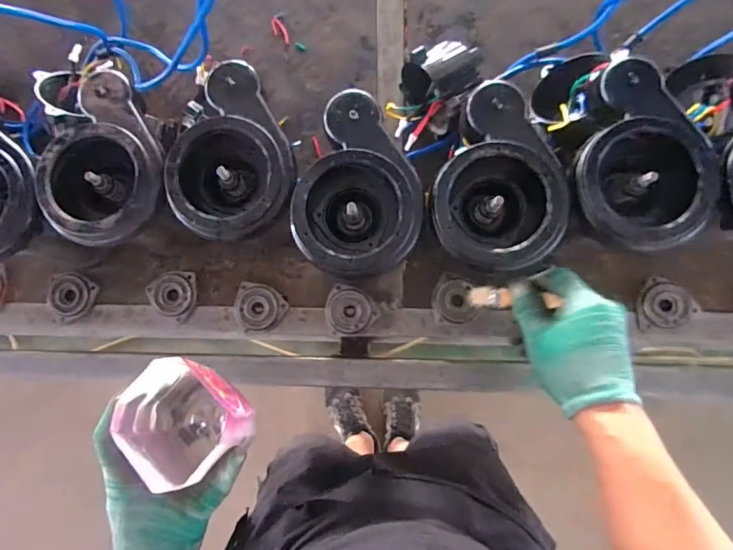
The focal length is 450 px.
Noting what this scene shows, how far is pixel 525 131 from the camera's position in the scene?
0.416m

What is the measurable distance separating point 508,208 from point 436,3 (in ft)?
1.188

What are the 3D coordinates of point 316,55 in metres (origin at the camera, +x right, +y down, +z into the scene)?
(-0.070, -0.302, 0.620)

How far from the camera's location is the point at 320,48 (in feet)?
2.037

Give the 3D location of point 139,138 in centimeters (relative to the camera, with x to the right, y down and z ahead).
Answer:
(-21.7, -13.1, 41.9)

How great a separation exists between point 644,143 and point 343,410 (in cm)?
100.3

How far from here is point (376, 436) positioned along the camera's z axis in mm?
1250

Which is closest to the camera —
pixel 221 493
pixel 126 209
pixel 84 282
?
pixel 221 493

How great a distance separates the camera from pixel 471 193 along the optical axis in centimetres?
45.3

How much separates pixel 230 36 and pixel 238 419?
0.519 meters

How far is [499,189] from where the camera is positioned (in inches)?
17.52

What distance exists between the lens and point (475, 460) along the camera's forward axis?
0.611m

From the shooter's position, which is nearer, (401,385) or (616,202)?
(616,202)

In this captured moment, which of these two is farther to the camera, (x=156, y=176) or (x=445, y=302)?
(x=445, y=302)

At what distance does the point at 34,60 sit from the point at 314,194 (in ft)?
1.907

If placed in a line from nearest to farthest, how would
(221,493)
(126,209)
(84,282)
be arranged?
(221,493), (126,209), (84,282)

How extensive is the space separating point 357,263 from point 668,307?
0.406m

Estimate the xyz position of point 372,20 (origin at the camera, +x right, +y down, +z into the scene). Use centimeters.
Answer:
(0.7, -34.6, 62.0)

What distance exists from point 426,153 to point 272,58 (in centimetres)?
25.4

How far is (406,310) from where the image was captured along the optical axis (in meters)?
0.604

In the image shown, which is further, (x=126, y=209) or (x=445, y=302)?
(x=445, y=302)

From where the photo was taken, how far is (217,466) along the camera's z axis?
0.348 metres

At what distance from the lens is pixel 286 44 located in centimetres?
61.8
